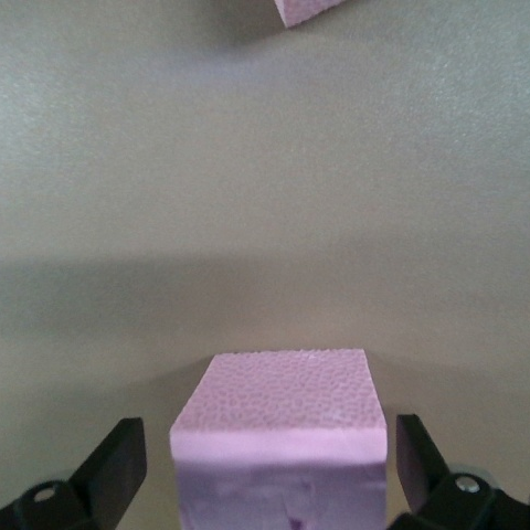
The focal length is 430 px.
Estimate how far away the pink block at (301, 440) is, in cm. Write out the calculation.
True size ≈ 5.9 cm
Opposite edges: (170, 440), (385, 440)
Size in the image = 385 - 170 = 215 px
Depth = focal length × true size / size in the image = 430 × 5.9 / 215 = 11.8 cm
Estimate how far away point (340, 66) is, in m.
0.153
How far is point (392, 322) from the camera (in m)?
0.169
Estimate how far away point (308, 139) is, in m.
0.158
